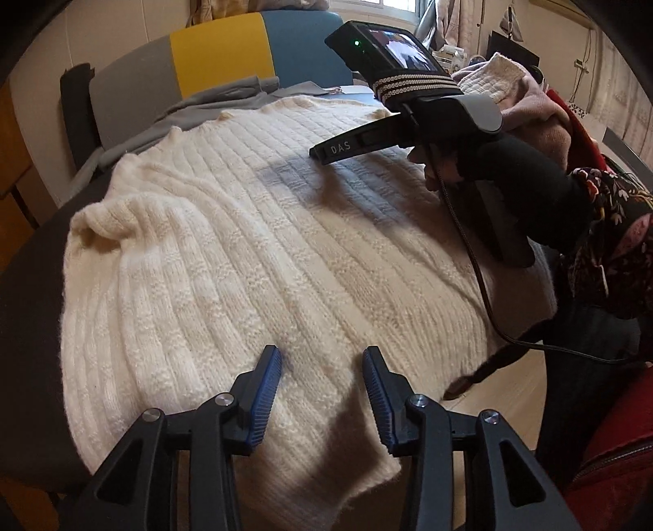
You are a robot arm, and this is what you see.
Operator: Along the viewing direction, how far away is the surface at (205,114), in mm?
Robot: 618 mm
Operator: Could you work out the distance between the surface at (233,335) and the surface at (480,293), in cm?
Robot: 15.6 cm
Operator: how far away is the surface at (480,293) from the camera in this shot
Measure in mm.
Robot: 141 mm
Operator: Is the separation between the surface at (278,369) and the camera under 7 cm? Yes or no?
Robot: no
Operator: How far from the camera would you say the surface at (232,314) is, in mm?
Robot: 138 mm
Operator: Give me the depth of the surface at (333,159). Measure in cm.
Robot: 18.0 cm
